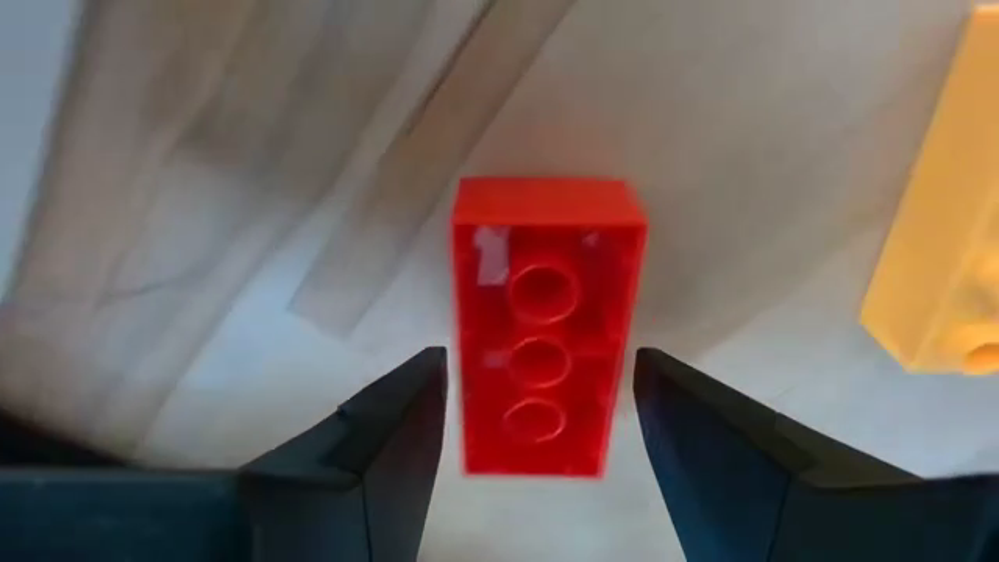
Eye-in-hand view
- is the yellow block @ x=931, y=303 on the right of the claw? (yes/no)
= yes
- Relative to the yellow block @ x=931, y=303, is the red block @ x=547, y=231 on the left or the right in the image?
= left
